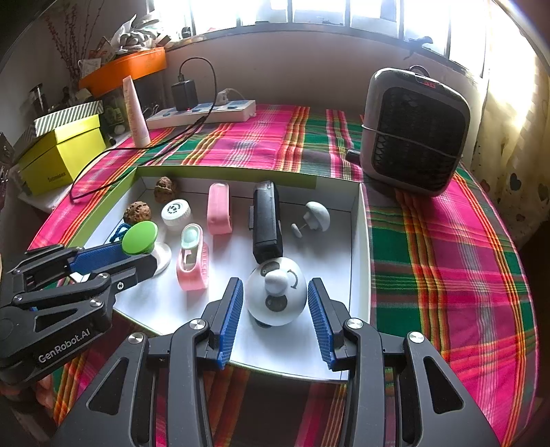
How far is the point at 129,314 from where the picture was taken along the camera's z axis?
0.417 feet

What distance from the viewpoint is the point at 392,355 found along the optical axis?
61mm

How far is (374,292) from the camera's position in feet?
0.452

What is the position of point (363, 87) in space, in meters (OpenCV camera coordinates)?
(0.223, -0.354, 0.400)

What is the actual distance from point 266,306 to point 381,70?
0.764 ft

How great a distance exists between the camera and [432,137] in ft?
0.489

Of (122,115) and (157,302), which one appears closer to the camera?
(157,302)

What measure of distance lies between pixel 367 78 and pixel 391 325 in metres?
0.529

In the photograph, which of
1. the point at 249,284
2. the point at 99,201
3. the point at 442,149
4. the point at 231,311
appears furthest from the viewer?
the point at 99,201

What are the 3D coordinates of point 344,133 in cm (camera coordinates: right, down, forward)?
(12.1, -16.4, 31.7)

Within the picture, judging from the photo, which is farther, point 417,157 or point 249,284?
point 417,157

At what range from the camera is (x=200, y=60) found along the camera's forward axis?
1.389 feet

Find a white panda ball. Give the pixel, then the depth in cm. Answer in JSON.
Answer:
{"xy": [277, 295], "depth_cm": 10.6}

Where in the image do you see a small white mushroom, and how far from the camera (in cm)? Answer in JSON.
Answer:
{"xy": [317, 216], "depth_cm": 15.7}

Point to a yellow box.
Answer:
(62,156)

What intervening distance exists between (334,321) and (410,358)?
36 mm

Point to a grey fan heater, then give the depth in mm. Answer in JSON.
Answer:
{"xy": [414, 128], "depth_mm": 153}

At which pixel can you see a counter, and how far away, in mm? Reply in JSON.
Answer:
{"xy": [446, 247], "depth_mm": 158}

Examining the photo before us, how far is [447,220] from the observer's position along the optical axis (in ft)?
0.593

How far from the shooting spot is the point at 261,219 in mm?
150

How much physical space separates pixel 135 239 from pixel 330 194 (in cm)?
16.3

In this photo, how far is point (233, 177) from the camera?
18.8cm
